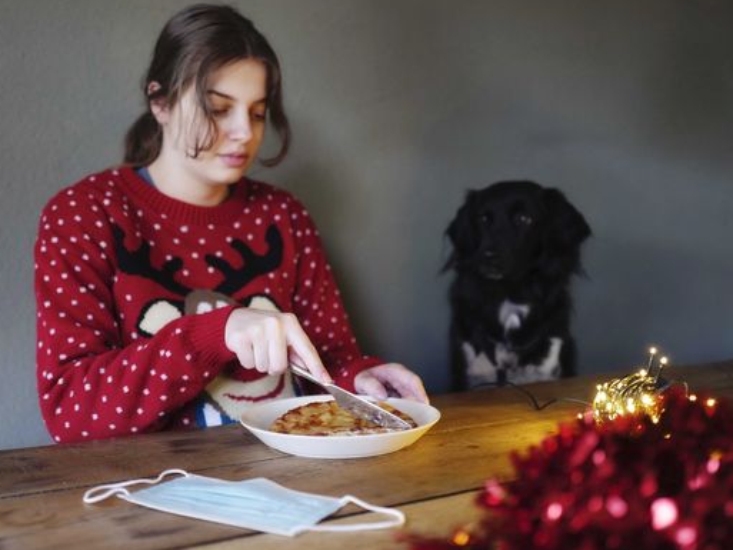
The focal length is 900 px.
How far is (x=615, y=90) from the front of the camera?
2.58 m

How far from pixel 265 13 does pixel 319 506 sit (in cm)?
143

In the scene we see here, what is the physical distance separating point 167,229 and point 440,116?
96 centimetres

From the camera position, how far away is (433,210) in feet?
7.71

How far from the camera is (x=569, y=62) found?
2489 millimetres

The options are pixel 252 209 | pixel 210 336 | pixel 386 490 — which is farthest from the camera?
pixel 252 209

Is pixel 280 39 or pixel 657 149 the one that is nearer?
pixel 280 39

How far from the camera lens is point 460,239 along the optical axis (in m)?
2.25

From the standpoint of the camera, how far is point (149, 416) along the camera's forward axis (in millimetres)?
1293

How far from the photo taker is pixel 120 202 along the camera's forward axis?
1.56 meters

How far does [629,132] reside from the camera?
262cm

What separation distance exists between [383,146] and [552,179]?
55 cm

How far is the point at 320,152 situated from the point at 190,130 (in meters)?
0.66

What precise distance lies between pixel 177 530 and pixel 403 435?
32cm

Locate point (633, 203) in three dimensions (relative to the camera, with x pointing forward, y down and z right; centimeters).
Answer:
(266, -21, 80)

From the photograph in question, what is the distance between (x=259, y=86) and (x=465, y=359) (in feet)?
3.25

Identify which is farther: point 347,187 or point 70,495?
point 347,187

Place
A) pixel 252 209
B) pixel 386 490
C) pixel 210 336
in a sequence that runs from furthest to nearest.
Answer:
pixel 252 209
pixel 210 336
pixel 386 490

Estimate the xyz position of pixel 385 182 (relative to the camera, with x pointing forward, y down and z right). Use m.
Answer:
(2.27, -0.24, 0.05)

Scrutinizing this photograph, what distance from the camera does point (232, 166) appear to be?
1564 mm

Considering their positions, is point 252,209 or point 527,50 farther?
point 527,50

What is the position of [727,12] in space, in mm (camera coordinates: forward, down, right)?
(2755, -819, 1126)

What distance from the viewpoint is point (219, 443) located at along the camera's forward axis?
1180mm
